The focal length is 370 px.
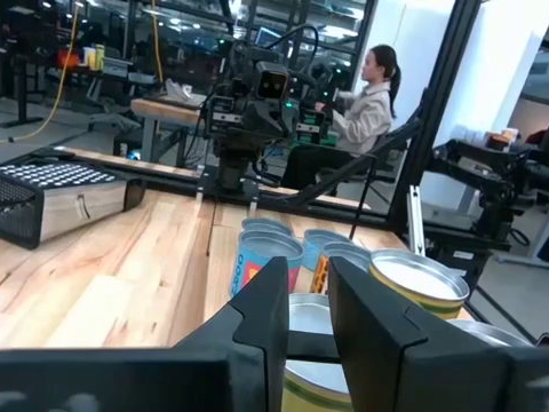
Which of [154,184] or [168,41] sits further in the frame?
[168,41]

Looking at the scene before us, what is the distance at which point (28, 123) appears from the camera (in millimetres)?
3718

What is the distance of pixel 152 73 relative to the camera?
357.7 centimetres

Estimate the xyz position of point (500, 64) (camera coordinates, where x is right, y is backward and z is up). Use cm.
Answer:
(202.5, -331.5, 126.7)

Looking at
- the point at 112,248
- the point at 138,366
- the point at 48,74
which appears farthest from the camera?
the point at 48,74

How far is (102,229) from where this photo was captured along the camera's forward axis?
1.747 feet

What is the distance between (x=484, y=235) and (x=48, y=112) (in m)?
4.453

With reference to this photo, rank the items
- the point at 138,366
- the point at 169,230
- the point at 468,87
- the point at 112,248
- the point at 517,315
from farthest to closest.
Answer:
1. the point at 468,87
2. the point at 517,315
3. the point at 169,230
4. the point at 112,248
5. the point at 138,366

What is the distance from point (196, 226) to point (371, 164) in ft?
1.231

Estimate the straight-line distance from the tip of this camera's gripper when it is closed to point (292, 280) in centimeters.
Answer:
24.8

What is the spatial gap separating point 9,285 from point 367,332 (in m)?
0.423

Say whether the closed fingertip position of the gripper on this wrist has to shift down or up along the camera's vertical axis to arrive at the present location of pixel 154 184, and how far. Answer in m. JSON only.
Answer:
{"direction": "up", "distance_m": 0.063}

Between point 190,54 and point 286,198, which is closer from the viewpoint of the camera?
point 286,198

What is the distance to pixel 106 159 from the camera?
2.771 feet

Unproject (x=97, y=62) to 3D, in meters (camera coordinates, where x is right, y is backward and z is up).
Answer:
(-1.662, -3.460, 1.349)

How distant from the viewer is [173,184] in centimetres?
74.6

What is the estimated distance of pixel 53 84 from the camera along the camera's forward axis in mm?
3875

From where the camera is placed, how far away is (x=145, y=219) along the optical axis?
23.41 inches

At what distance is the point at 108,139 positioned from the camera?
3.749 metres

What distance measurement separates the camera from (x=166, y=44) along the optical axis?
3602 mm

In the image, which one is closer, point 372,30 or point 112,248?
point 112,248

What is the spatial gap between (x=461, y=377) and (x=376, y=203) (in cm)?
99.4

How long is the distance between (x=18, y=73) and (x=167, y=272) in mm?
4162

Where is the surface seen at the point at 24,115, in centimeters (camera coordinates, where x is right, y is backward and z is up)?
(-253.0, -370.7, 92.0)

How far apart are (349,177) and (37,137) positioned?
346.6 cm

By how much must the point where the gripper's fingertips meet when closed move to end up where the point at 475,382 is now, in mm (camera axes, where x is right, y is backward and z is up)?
(12, 70, 1)

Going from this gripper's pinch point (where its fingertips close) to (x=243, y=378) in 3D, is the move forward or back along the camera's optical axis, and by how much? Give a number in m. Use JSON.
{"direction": "back", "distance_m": 0.071}
